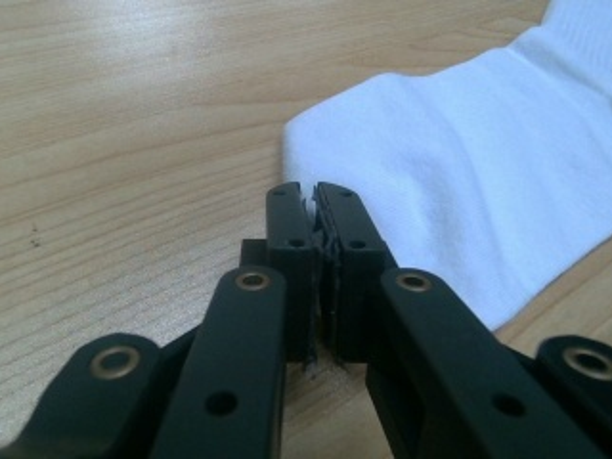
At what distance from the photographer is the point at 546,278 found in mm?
127

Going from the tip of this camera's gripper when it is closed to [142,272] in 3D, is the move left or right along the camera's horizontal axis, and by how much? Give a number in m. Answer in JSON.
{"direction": "left", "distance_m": 0.040}

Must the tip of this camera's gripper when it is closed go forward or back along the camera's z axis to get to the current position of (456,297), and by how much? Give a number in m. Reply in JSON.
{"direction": "back", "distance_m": 0.035}

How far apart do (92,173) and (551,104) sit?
6.57 inches

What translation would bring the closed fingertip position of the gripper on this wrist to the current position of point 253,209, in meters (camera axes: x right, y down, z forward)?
(-0.013, -0.001, 0.010)

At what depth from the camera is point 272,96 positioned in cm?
14.0

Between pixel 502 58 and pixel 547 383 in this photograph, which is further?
pixel 502 58

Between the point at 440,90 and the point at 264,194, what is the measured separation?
0.082 metres

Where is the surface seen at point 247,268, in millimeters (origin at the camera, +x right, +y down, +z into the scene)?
(-11, 8, 80)

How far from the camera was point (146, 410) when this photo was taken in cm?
5.4

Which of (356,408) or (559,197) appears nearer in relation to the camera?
(356,408)

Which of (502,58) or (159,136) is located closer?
(159,136)

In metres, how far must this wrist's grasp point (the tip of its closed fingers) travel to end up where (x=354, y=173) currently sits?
0.021

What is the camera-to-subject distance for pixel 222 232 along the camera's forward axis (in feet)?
0.369

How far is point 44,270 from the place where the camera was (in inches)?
3.84

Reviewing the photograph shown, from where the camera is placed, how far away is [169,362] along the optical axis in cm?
6.3

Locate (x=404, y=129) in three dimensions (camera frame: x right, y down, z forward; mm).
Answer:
(30, -31, 131)

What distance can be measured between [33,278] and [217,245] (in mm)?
45

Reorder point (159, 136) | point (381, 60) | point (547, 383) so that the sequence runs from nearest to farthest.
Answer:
point (547, 383), point (159, 136), point (381, 60)

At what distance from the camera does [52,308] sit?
94 mm

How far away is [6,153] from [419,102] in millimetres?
129

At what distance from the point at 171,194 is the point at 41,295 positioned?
4.1 centimetres

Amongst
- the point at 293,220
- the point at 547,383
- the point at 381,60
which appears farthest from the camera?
the point at 381,60

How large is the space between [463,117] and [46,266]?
14.0 cm

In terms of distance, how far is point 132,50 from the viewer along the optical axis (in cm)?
13.8

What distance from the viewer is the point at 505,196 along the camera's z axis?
13.6 centimetres

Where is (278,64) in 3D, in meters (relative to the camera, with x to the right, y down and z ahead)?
(-0.010, -0.059, 0.149)
